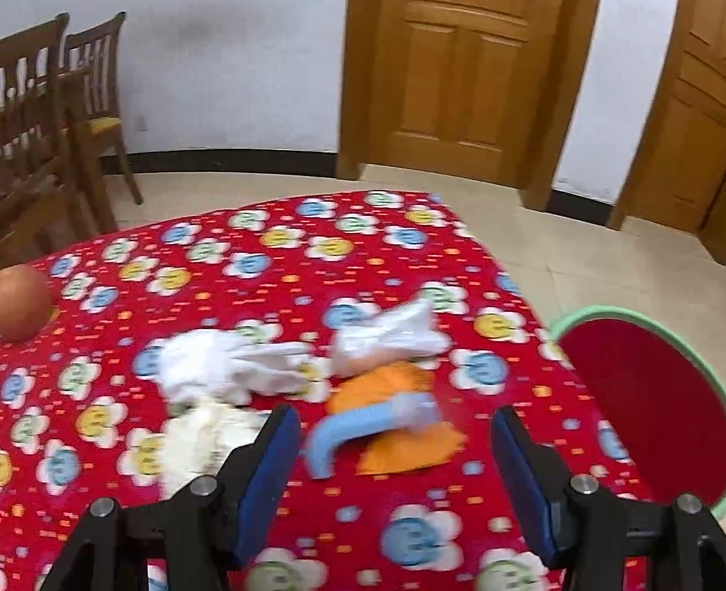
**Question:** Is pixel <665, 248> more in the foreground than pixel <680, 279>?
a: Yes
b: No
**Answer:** b

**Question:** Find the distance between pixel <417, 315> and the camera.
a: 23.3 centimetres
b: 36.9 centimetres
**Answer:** a

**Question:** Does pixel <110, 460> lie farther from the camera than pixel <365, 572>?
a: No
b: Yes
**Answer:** b

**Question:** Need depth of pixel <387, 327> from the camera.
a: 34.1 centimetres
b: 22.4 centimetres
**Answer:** b

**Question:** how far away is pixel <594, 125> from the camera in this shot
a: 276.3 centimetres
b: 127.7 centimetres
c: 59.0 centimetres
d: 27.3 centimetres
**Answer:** b

